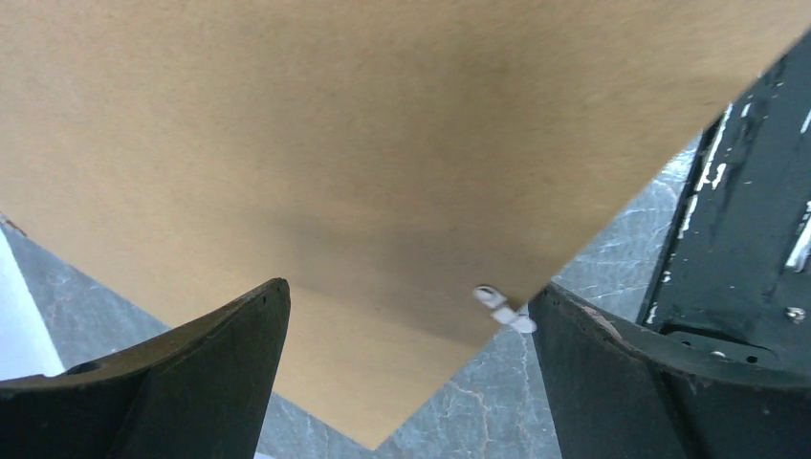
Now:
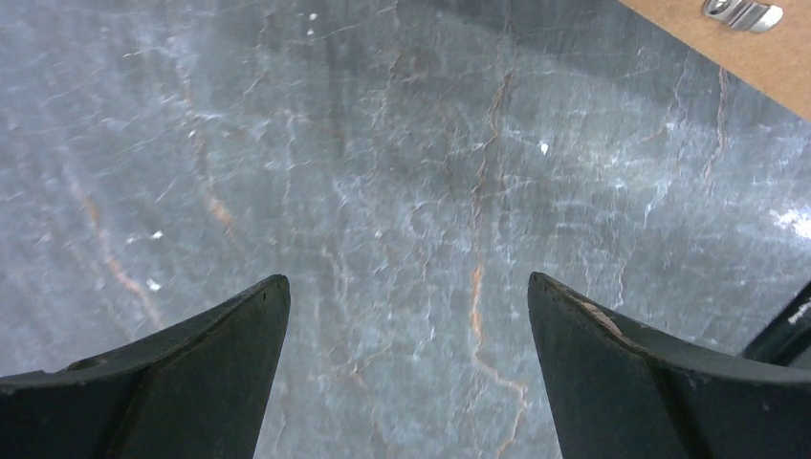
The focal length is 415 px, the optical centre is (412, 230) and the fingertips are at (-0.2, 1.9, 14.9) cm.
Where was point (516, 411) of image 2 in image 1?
[482, 415]
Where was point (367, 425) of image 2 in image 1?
[384, 435]
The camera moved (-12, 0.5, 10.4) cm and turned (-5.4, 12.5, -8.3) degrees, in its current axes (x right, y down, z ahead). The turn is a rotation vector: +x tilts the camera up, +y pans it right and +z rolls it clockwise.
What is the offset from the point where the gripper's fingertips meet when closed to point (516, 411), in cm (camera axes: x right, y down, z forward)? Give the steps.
In image 1: (482, 415)
Lens distortion: small
Corrected for the turn = (482, 415) rotated by (5.4, -12.5, 8.3) degrees = (367, 370)
Parallax in x = 367 - 516 = -149 px
Pixels from centre = 367 - 412 = -45 px
Depth = (focal length · move right - pixels from centre · move ahead) / parallax = (415 · (-12) - (-45) · 10.4) / (-149) = (-4980 - (-468)) / (-149) = -4512 / (-149) = 30.3 cm
Right of the camera = (x - centre x) · depth / focal length = (516 - 412) · 30.3 / 415 = 7.6 cm
Down from the camera = (y - centre y) · depth / focal length = (411 - 230) · 30.3 / 415 = 13.2 cm
Offset = (right, down, depth) - fingertips = (7.6, 13.2, 30.3) - (-0.2, 1.9, 14.9) = (7.8, 11.3, 15.4) cm
Would closing now pinch that exact spot? no
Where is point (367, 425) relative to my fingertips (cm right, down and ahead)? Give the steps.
In image 1: (384, 435)
Lens distortion: small
Corrected for the turn = (384, 435) rotated by (5.4, -12.5, 8.3) degrees = (266, 384)
Parallax in x = 266 - 367 = -101 px
Pixels from centre = 266 - 412 = -146 px
Depth = (focal length · move right - pixels from centre · move ahead) / parallax = (415 · (-12) - (-146) · 10.4) / (-101) = (-4980 - (-1518.4)) / (-101) = -3461.6 / (-101) = 34.3 cm
Right of the camera = (x - centre x) · depth / focal length = (367 - 412) · 34.3 / 415 = -3.7 cm
Down from the camera = (y - centre y) · depth / focal length = (425 - 230) · 34.3 / 415 = 16.1 cm
Offset = (right, down, depth) - fingertips = (-3.7, 16.1, 34.3) - (-0.2, 1.9, 14.9) = (-3.5, 14.2, 19.4) cm
Would closing now pinch that exact spot? no
